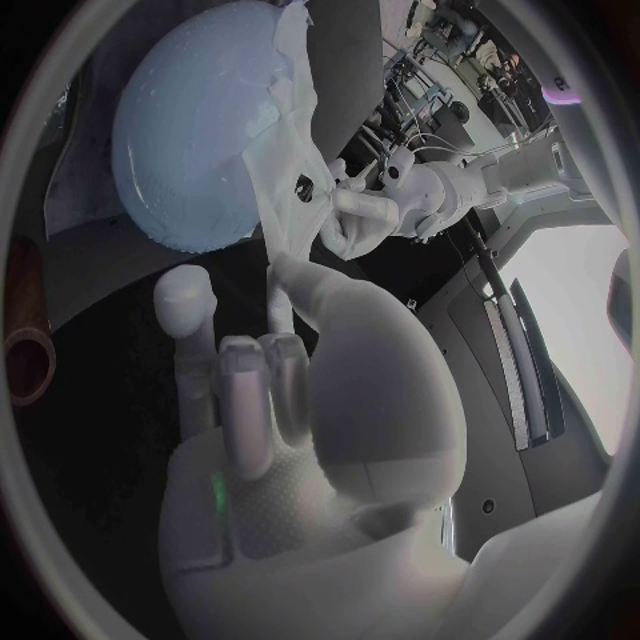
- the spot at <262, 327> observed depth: 30.4 in
